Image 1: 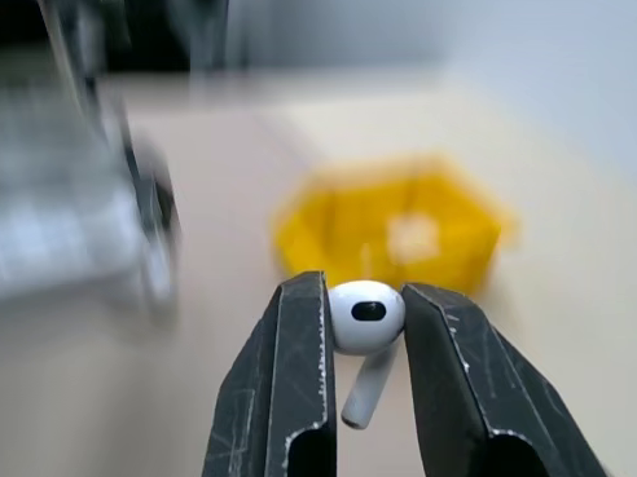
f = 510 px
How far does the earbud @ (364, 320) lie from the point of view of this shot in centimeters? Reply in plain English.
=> The earbud @ (364, 320) sits about 9.4 cm away.
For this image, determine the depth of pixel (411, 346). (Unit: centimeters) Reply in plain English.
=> I'd say 8.9 cm.
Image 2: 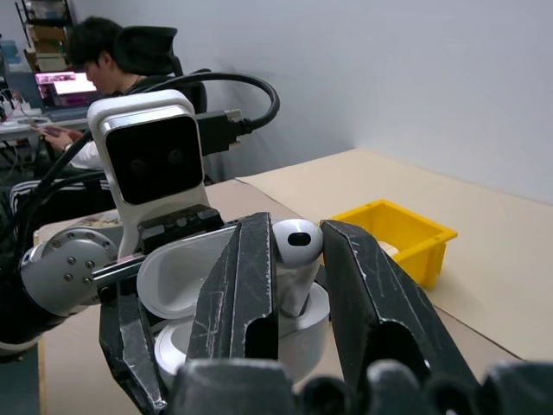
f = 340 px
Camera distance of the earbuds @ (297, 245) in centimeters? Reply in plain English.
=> Roughly 9.6 cm from the viewpoint.
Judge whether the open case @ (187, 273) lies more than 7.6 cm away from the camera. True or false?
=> true
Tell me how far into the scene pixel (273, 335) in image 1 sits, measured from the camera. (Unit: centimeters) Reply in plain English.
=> Estimated at 7.2 cm.
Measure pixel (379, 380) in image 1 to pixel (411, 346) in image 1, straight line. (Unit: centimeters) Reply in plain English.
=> Looks like 1.7 cm.
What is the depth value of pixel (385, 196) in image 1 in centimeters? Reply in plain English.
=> I'd say 43.2 cm.
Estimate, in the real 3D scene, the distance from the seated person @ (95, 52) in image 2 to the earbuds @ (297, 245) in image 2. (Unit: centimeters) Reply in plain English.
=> Looks like 132.0 cm.
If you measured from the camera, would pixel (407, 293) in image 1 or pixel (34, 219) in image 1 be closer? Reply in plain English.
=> The closer one is pixel (407, 293) in image 1.
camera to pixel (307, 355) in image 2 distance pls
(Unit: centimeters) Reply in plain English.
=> The depth is 11.4 cm.
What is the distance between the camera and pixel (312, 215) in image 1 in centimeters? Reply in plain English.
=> Approximately 40.7 cm.
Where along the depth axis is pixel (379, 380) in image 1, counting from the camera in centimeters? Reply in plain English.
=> The camera is 10.3 cm from pixel (379, 380) in image 1.
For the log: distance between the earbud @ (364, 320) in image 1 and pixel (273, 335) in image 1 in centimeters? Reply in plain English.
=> Close to 2.6 cm.
